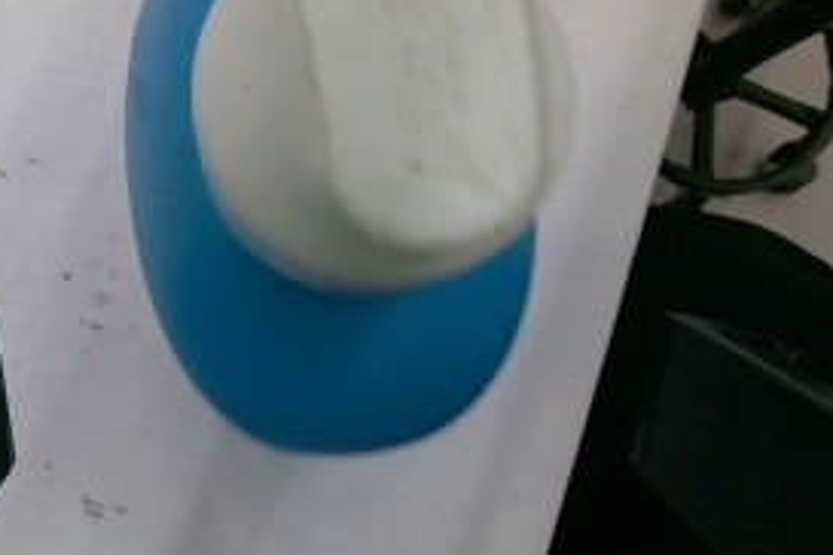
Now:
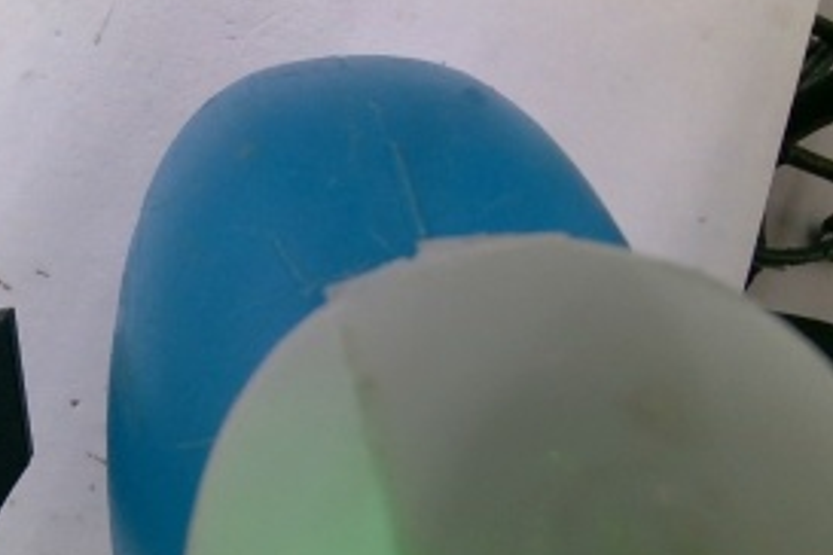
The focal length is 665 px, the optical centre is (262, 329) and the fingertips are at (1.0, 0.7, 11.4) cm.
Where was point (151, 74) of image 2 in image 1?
out of view
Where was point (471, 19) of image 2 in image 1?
out of view
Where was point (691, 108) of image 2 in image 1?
[616, 10]
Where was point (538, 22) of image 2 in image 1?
out of view
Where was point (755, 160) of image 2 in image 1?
[670, 57]
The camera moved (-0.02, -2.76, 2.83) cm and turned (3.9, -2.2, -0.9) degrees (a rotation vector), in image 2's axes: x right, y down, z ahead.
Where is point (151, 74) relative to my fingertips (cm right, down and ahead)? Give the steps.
Same point in image 1: out of view, so can't triangulate
Estimated depth ≈ 23.0 cm
Right of the camera = (x − centre x) × depth ÷ focal length = (151 − 262) × 23.0 ÷ 665 = -3.8 cm
Down from the camera = (y − centre y) × depth ÷ focal length = (74 − 329) × 23.0 ÷ 665 = -8.8 cm
From the fingertips = (right, down, depth) − fingertips = (-3.8, -8.8, 23.0) − (1.0, 0.7, 11.4) = (-4.8, -9.5, 11.6) cm
If I closed now, would that point be between the fingertips? no
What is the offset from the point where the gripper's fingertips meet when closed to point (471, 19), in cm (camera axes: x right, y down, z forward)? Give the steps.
Same point in image 1: out of view, so can't triangulate
Estimated depth ≈ 23.4 cm
Right of the camera = (x − centre x) × depth ÷ focal length = (471 − 262) × 23.4 ÷ 665 = 7.4 cm
Down from the camera = (y − centre y) × depth ÷ focal length = (19 − 329) × 23.4 ÷ 665 = -10.9 cm
From the fingertips = (right, down, depth) − fingertips = (7.4, -10.9, 23.4) − (1.0, 0.7, 11.4) = (6.4, -11.6, 12.0) cm
If I closed now, would that point be between the fingertips? no
